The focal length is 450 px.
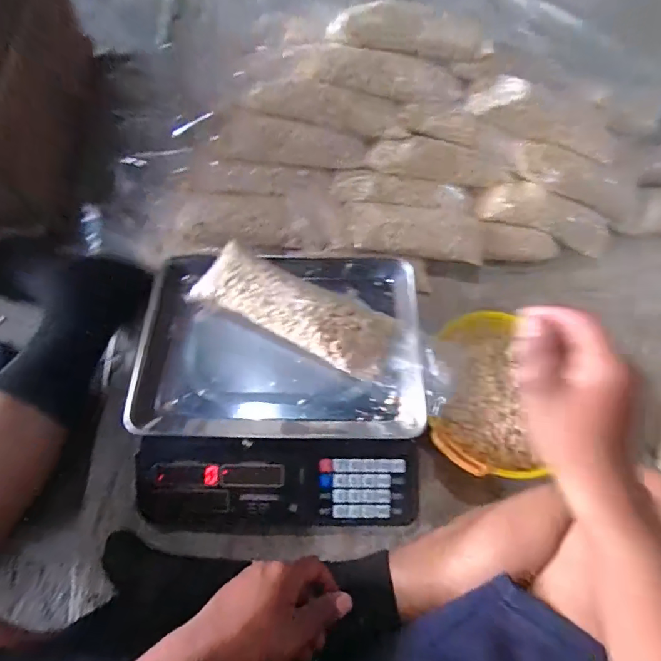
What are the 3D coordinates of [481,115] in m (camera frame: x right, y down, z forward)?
(0.230, -0.328, 0.684)

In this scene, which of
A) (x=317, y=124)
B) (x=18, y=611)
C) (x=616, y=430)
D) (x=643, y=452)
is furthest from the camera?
(x=317, y=124)

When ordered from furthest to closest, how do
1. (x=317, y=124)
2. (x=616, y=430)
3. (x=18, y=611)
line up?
(x=317, y=124), (x=18, y=611), (x=616, y=430)

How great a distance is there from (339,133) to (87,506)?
0.62m

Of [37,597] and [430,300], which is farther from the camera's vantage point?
[430,300]

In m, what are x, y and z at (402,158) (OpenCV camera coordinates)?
(0.112, -0.267, 0.695)

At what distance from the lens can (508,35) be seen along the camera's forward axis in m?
1.14

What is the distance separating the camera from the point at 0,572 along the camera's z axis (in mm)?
514

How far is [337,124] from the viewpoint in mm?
686

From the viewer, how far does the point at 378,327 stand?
54.2cm

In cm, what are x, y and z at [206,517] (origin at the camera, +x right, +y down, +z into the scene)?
(-14.2, 21.5, 51.5)

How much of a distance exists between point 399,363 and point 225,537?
28.5 centimetres

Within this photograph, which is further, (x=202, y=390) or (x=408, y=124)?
(x=408, y=124)

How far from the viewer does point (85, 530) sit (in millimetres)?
530

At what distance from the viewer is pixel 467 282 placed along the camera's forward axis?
0.72 metres

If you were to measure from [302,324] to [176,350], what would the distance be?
16.8 centimetres

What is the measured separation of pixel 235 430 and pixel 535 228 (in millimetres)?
565

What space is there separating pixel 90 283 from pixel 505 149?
660mm

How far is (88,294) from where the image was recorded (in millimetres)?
633

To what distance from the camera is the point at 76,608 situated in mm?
493

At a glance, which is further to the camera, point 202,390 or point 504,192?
point 504,192

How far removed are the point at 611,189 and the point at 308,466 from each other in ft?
2.27

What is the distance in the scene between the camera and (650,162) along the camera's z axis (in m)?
0.84
